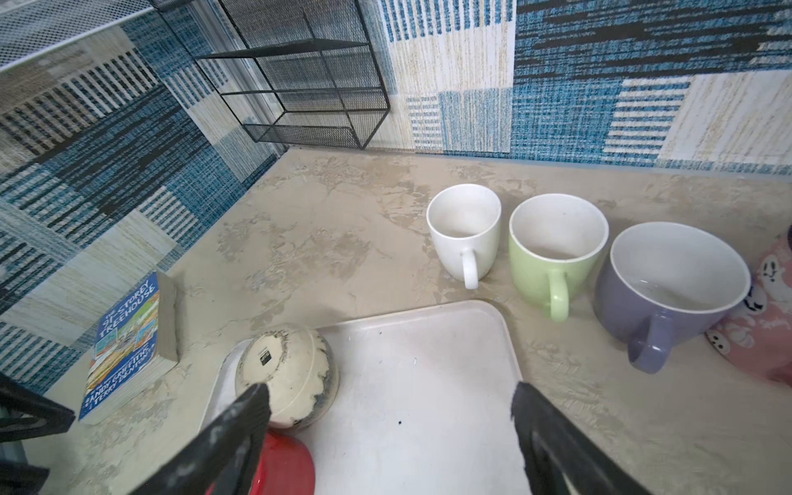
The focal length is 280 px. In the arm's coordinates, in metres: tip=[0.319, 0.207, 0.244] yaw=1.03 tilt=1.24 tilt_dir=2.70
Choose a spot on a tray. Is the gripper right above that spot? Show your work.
Tray: pixel (413, 432)
Going straight down, the gripper lands at: (458, 480)
Error right in the image ≈ -0.039 m
Error up in the image ≈ 0.037 m
Image right, in the arm's axes = (cos(yaw), sin(yaw)) = (cos(1.03), sin(1.03)) = (0.515, 0.857)
Image up, in the arm's axes = (-sin(yaw), cos(yaw)) = (-0.857, 0.515)
Move = error right × image right + error up × image up = -0.039 × (0.515, 0.857) + 0.037 × (-0.857, 0.515) = (-0.052, -0.014) m
New position = tip + move = (0.319, 0.207) + (-0.052, -0.014) = (0.267, 0.193) m
Length of the move = √((-0.052)² + (-0.014)²) = 0.054 m
Lined up (within 0.02 m)? 0.054 ≥ 0.02, so no
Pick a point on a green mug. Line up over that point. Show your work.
Green mug: pixel (557, 224)
Going straight down, the gripper lands at: (458, 480)
Error right in the image ≈ 0.147 m
Error up in the image ≈ 0.194 m
Image right, in the arm's axes = (cos(yaw), sin(yaw)) = (cos(1.03), sin(1.03)) = (0.515, 0.857)
Image up, in the arm's axes = (-sin(yaw), cos(yaw)) = (-0.857, 0.515)
Move = error right × image right + error up × image up = 0.147 × (0.515, 0.857) + 0.194 × (-0.857, 0.515) = (-0.091, 0.226) m
New position = tip + move = (0.319, 0.207) + (-0.091, 0.226) = (0.228, 0.433) m
Length of the move = √((-0.091)² + 0.226²) = 0.244 m
Already lined up (within 0.02 m)? 0.244 ≥ 0.02, so no
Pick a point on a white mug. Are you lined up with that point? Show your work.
White mug: pixel (463, 212)
Going straight down, the gripper lands at: (458, 480)
Error right in the image ≈ 0.056 m
Error up in the image ≈ 0.243 m
Image right, in the arm's axes = (cos(yaw), sin(yaw)) = (cos(1.03), sin(1.03)) = (0.515, 0.857)
Image up, in the arm's axes = (-sin(yaw), cos(yaw)) = (-0.857, 0.515)
Move = error right × image right + error up × image up = 0.056 × (0.515, 0.857) + 0.243 × (-0.857, 0.515) = (-0.179, 0.173) m
New position = tip + move = (0.319, 0.207) + (-0.179, 0.173) = (0.140, 0.380) m
Length of the move = √((-0.179)² + 0.173²) = 0.249 m
Lined up (within 0.02 m)? 0.249 ≥ 0.02, so no
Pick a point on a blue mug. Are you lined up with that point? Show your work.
Blue mug: pixel (675, 277)
Going straight down, the gripper lands at: (458, 480)
Error right in the image ≈ 0.239 m
Error up in the image ≈ 0.136 m
Image right, in the arm's axes = (cos(yaw), sin(yaw)) = (cos(1.03), sin(1.03)) = (0.515, 0.857)
Image up, in the arm's axes = (-sin(yaw), cos(yaw)) = (-0.857, 0.515)
Move = error right × image right + error up × image up = 0.239 × (0.515, 0.857) + 0.136 × (-0.857, 0.515) = (0.007, 0.275) m
New position = tip + move = (0.319, 0.207) + (0.007, 0.275) = (0.326, 0.482) m
Length of the move = √(0.007² + 0.275²) = 0.275 m
Lined up (within 0.02 m)? 0.275 ≥ 0.02, so no
